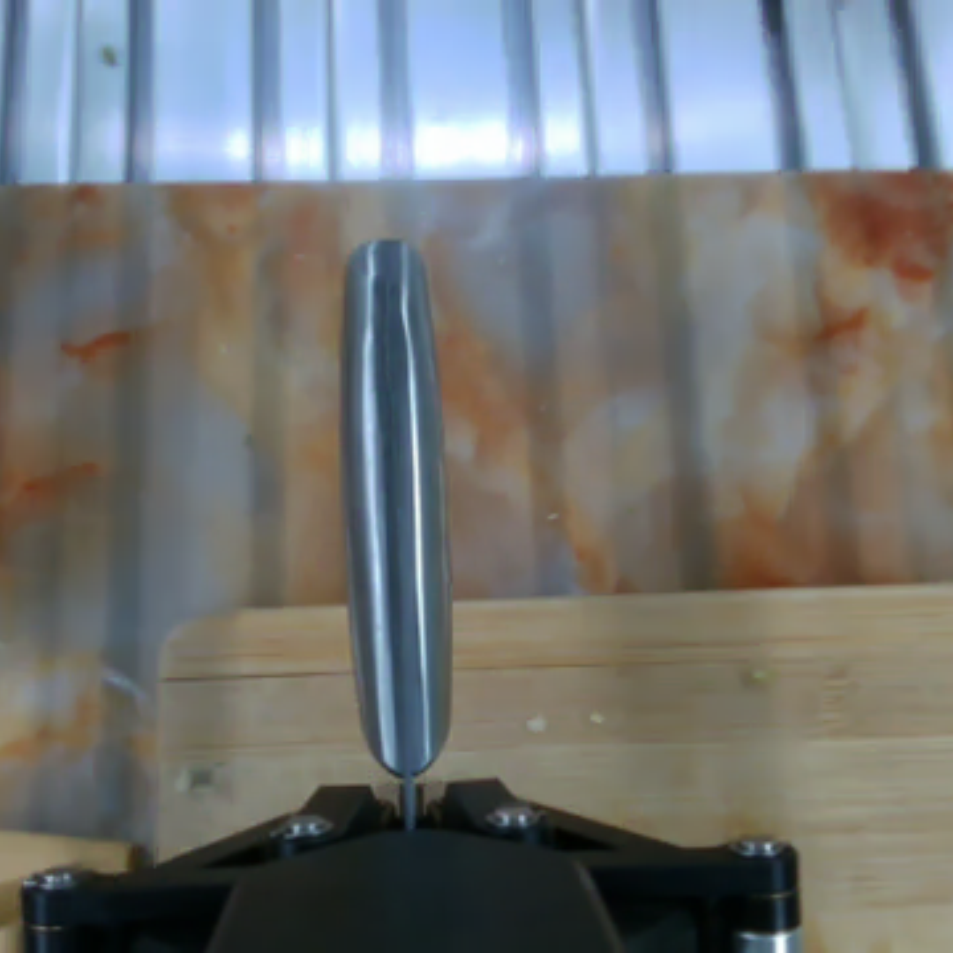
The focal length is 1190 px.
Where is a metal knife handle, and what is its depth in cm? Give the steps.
Pixel: (390, 379)
Opposite edges: (383, 241), (408, 775)
Size in the image = √((408 − 383)² + (775 − 241)²) = 535 px
Real size ≈ 7.3 cm
Depth = focal length × real size / size in the image = 1190 × 7.3 / 535 = 16.2 cm
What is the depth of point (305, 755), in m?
0.307
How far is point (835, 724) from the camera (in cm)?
30.6
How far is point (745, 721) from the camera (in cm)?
30.6
